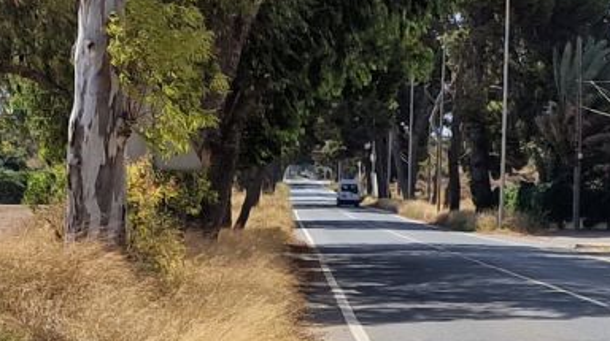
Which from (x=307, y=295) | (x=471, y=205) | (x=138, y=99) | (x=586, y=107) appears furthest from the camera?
(x=471, y=205)

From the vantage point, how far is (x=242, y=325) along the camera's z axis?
10.5 meters

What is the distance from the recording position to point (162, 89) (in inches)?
449

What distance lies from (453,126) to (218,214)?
37444mm

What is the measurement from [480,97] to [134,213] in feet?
131

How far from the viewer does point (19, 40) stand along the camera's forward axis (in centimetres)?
1523

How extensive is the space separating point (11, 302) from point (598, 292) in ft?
42.1

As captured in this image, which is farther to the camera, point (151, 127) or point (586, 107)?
point (586, 107)

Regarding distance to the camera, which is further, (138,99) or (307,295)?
(307,295)

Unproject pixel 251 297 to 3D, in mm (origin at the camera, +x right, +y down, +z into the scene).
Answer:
(-645, 1540, 13102)

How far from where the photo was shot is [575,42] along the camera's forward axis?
5112 cm

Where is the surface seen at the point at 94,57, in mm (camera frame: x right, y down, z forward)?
(-2226, -1193, 11394)

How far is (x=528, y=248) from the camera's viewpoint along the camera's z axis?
114 feet

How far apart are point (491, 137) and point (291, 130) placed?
36224 millimetres

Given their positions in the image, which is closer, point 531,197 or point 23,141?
point 23,141

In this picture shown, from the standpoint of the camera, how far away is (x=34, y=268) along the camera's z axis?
385 inches

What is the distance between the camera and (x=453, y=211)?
5556 centimetres

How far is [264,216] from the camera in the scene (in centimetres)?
4500

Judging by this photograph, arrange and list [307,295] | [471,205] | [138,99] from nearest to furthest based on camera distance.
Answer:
1. [138,99]
2. [307,295]
3. [471,205]

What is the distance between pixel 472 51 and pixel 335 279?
3264 centimetres

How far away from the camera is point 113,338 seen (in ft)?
28.3

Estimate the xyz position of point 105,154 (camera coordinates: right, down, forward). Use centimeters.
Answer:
(-217, -17, 1171)

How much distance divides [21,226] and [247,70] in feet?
21.1
